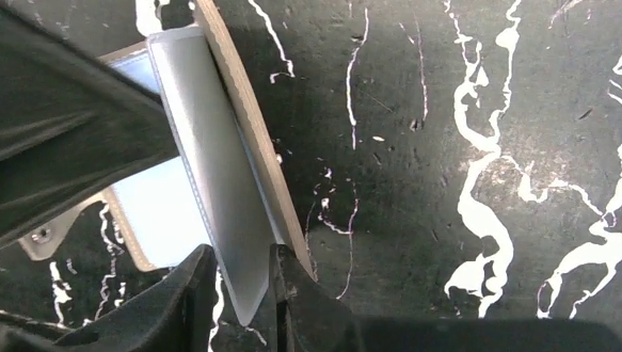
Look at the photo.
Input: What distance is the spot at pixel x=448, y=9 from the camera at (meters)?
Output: ~0.175 meters.
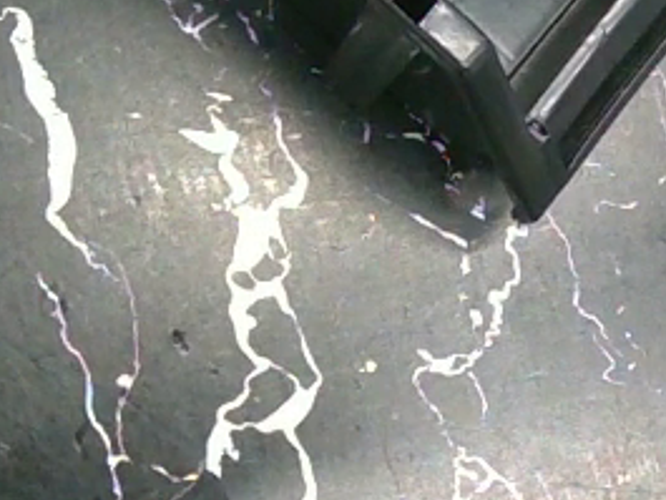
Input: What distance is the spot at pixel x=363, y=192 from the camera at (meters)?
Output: ~0.295 meters.
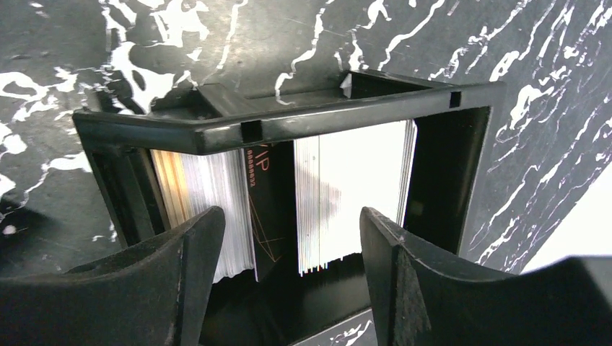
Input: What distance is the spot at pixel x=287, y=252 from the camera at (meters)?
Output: ~0.176 meters.
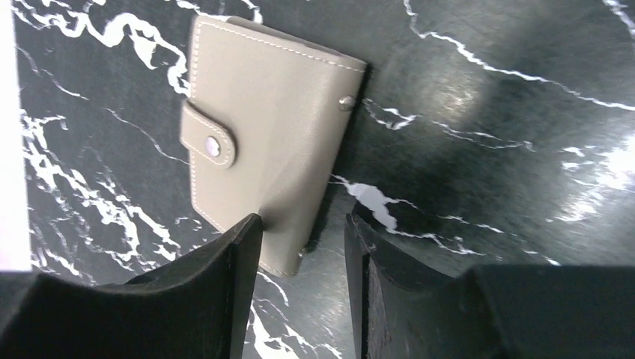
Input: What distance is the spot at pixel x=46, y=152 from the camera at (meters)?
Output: ~0.271 meters.
